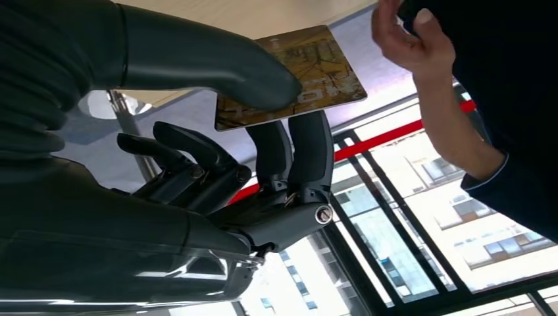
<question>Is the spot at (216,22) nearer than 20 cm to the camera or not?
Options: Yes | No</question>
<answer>No</answer>
